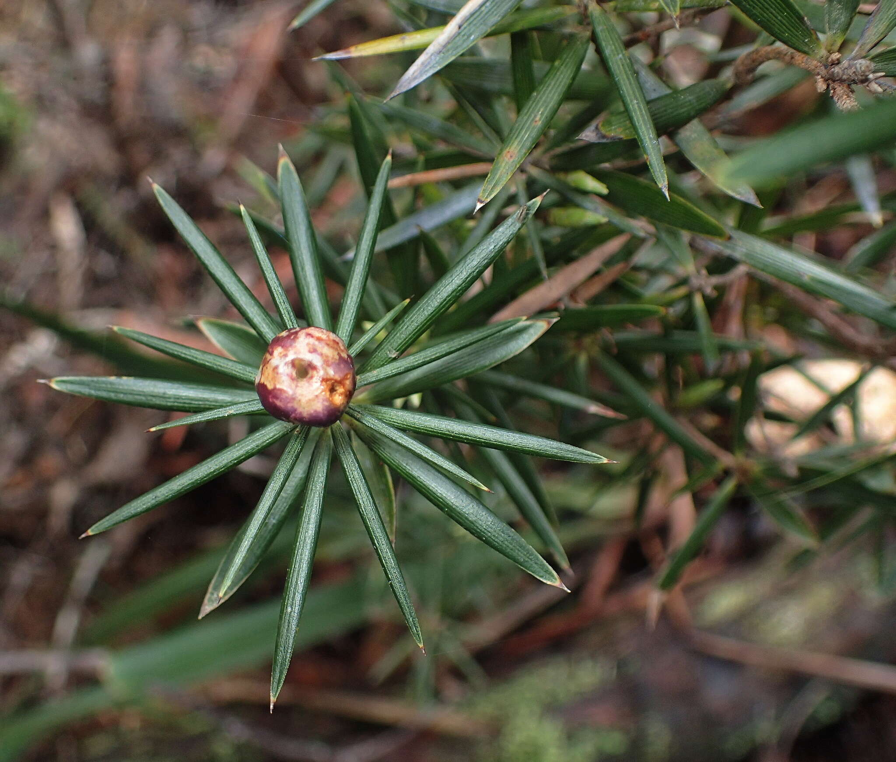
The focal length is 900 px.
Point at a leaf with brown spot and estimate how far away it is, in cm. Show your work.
Position in the image: (534, 117)
Edges: (478, 207), (584, 36)
Span in pixels = √((584 − 478)² + (207 − 36)²) = 201 px
Actual span ≈ 1.7 cm
Distance = focal length × actual span / span in pixels = 900 × 1.7 / 201 = 7.6 cm
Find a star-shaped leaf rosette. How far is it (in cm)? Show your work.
Position in the image: (341, 405)
Edges: (117, 329), (606, 459)
Span in pixels = √((606 − 117)² + (459 − 329)²) = 506 px
Actual span ≈ 4.2 cm
Distance = focal length × actual span / span in pixels = 900 × 4.2 / 506 = 7.5 cm
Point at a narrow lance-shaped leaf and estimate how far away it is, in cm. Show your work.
Position in the image: (300, 563)
Edges: (271, 708), (327, 431)
Span in pixels = √((327 − 271)² + (708 − 431)²) = 283 px
Actual span ≈ 2.3 cm
Distance = focal length × actual span / span in pixels = 900 × 2.3 / 283 = 7.3 cm
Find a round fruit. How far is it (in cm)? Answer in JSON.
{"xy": [306, 377], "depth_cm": 6.8}
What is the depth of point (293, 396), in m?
0.068
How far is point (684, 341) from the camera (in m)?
0.104
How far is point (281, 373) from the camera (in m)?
0.068
